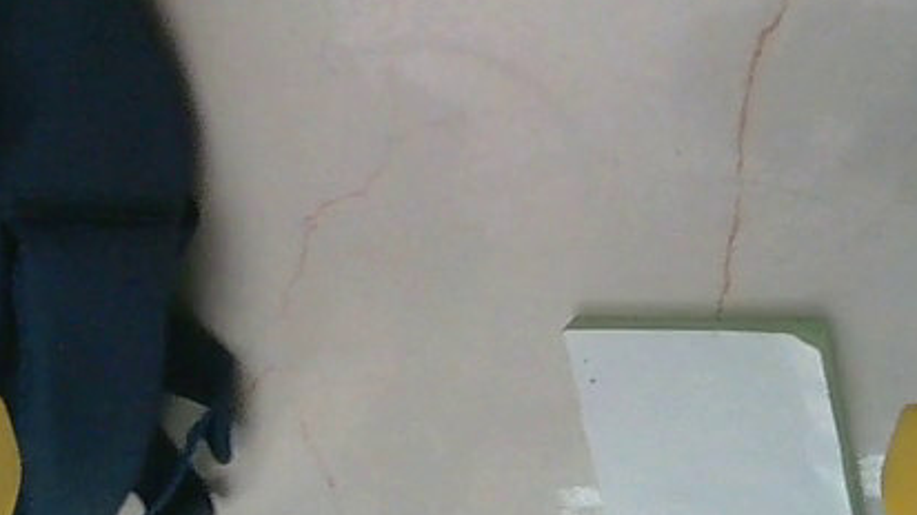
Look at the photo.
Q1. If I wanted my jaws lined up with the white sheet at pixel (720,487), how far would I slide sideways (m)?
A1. Right: 0.054 meters.

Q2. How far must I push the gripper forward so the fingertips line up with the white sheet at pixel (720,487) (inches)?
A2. 2.1 inches.

